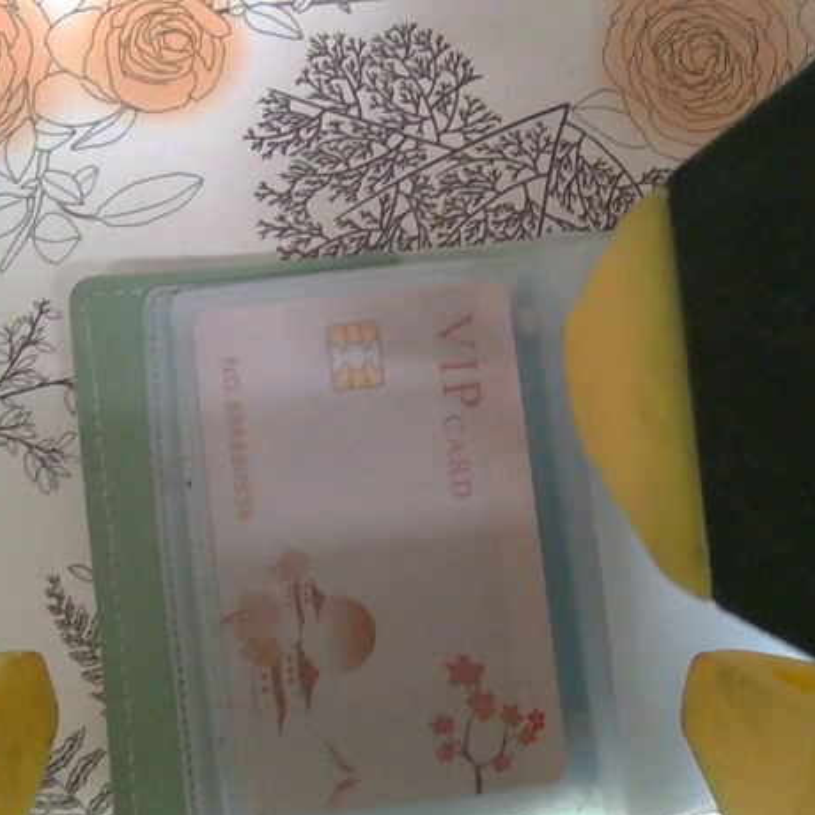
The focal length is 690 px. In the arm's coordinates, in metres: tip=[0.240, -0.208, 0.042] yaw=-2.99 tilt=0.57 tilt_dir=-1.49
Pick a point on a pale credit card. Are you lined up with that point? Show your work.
Pale credit card: pixel (376, 550)
Going straight down, the gripper lands at: (388, 646)
Error right in the picture ~ -0.002 m
Error up in the picture ~ 0.015 m
Picture right, in the arm's axes = (cos(yaw), sin(yaw)) = (cos(-2.99), sin(-2.99)) = (-0.989, -0.151)
Picture up, in the arm's axes = (-sin(yaw), cos(yaw)) = (0.151, -0.989)
Move = error right * picture right + error up * picture up = -0.002 * (-0.989, -0.151) + 0.015 * (0.151, -0.989) = (0.004, -0.015) m
New position = tip + move = (0.240, -0.208) + (0.004, -0.015) = (0.244, -0.223) m
Distance to move = sqrt(0.004**2 + (-0.015)**2) = 0.016 m
Lined up (within 0.02 m)? 0.016 < 0.02, so yes
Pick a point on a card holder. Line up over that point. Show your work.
Card holder: pixel (119, 567)
Going straight down, the gripper lands at: (388, 646)
Error right in the picture ~ -0.048 m
Error up in the picture ~ 0.012 m
Picture right, in the arm's axes = (cos(yaw), sin(yaw)) = (cos(-2.99), sin(-2.99)) = (-0.989, -0.151)
Picture up, in the arm's axes = (-sin(yaw), cos(yaw)) = (0.151, -0.989)
Move = error right * picture right + error up * picture up = -0.048 * (-0.989, -0.151) + 0.012 * (0.151, -0.989) = (0.049, -0.005) m
New position = tip + move = (0.240, -0.208) + (0.049, -0.005) = (0.289, -0.213) m
Distance to move = sqrt(0.049**2 + (-0.005)**2) = 0.049 m
Lined up to begin with (within 0.02 m)? 0.049 >= 0.02, so no
